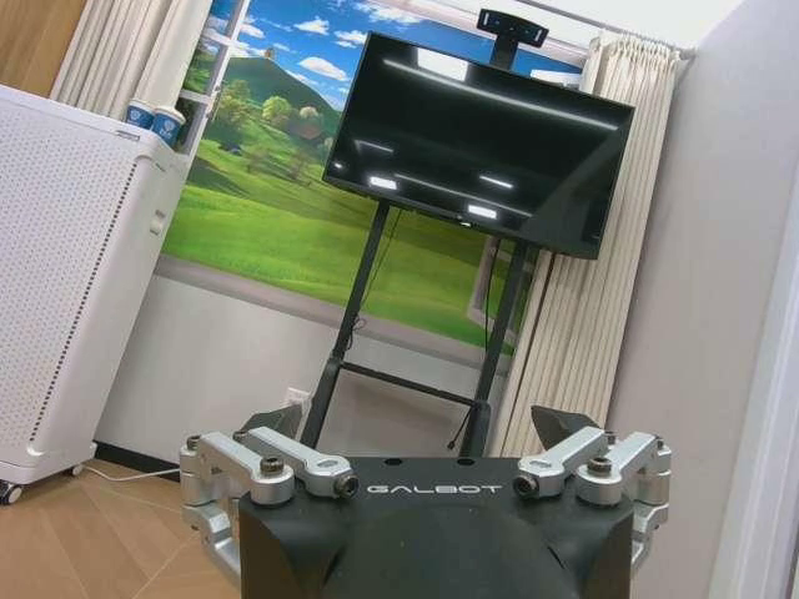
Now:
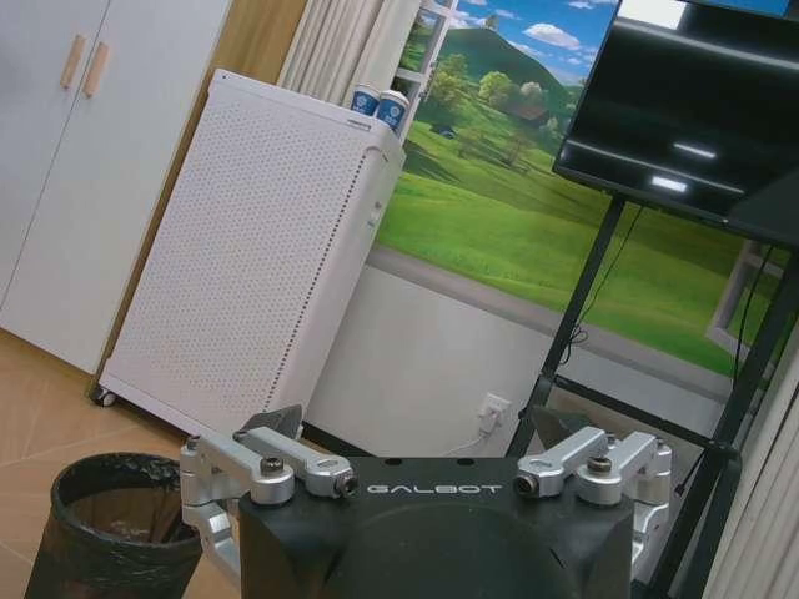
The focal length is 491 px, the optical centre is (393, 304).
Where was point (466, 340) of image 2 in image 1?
[265, 340]
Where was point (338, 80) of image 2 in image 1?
[119, 97]
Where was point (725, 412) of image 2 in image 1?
[481, 376]
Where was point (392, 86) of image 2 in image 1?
[177, 106]
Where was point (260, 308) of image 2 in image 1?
[28, 318]
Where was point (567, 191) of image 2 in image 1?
[345, 200]
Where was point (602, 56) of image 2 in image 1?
[356, 85]
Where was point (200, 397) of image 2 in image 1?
out of view
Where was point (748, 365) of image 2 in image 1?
[493, 334]
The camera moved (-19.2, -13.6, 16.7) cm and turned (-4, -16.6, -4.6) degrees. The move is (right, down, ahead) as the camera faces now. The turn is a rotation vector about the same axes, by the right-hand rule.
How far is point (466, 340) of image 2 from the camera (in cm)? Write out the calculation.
Same point in image 1: (265, 340)
Lens distortion: small
Without the rotation = (265, 340) rotated by (4, 16.6, 4.6) degrees = (409, 300)
Parallax in x = 409 - 466 = -57 px
Pixels from centre = 409 - 393 = 16 px
Depth = (focal length * move right - pixels from centre * move ahead) / parallax = (491 * (-19.2) - 16 * 16.7) / (-57) = (-9427.2 - 267.2) / (-57) = -9694.4 / (-57) = 170.1 cm
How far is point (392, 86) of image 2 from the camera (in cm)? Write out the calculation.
Same point in image 1: (177, 106)
Lens distortion: small
Without the rotation = (177, 106) rotated by (4, 16.6, 4.6) degrees = (344, 71)
Parallax in x = 344 - 392 = -48 px
Pixels from centre = 344 - 393 = -49 px
Depth = (focal length * move right - pixels from centre * move ahead) / parallax = (491 * (-19.2) - (-49) * 16.7) / (-48) = (-9427.2 - (-818.3)) / (-48) = -8608.9 / (-48) = 179.4 cm
